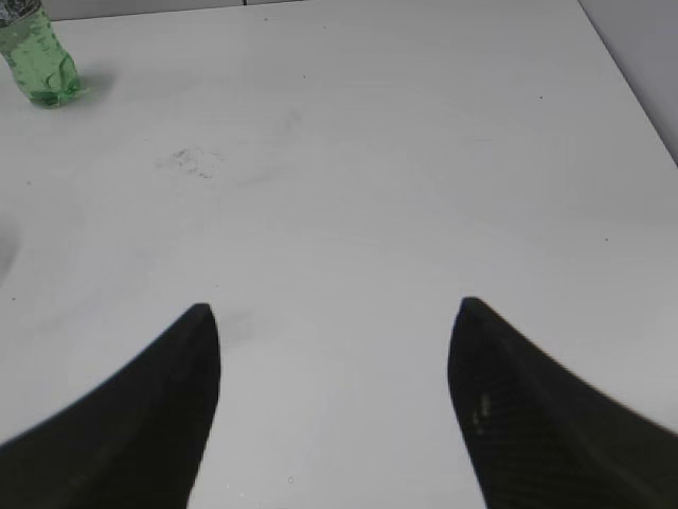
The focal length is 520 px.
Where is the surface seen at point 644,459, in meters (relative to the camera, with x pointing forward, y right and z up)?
(0.064, 0.037, -0.027)

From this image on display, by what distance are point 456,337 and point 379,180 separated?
343 mm

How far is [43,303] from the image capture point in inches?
15.62

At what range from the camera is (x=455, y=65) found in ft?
1.799

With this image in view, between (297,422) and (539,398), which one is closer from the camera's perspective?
(539,398)

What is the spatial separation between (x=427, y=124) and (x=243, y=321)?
0.839 ft

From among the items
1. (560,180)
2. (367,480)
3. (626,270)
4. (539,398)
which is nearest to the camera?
(539,398)

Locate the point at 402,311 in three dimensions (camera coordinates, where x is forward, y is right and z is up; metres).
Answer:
(0.373, 0.043, -0.055)

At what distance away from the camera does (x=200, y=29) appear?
2.051 feet

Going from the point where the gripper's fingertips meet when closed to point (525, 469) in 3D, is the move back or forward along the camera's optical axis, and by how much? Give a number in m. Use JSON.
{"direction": "back", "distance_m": 0.037}

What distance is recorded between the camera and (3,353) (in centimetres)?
37.3

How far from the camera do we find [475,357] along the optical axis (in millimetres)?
106

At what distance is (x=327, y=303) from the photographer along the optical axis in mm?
381

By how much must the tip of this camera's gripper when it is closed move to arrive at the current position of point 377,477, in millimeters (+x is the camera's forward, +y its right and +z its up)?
(186, 22, -117)

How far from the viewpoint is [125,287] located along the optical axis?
401mm

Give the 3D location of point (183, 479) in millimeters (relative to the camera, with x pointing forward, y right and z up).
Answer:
(95, -28, -44)

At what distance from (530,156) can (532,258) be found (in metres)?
0.110

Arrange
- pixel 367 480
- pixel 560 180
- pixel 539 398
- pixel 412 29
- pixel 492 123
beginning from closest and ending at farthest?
pixel 539 398 < pixel 367 480 < pixel 560 180 < pixel 492 123 < pixel 412 29

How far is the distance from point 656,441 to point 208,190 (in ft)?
1.403

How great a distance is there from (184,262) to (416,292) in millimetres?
183

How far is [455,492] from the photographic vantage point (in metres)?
0.300

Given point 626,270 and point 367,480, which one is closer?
point 367,480

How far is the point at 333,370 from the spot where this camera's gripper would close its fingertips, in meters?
0.237

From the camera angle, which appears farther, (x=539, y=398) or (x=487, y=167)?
(x=487, y=167)

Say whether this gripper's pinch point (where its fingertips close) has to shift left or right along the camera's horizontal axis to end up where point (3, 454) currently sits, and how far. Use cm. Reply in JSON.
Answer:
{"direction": "left", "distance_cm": 4.1}

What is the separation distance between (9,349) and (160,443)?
36.5cm

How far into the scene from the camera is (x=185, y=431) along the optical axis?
0.095 metres
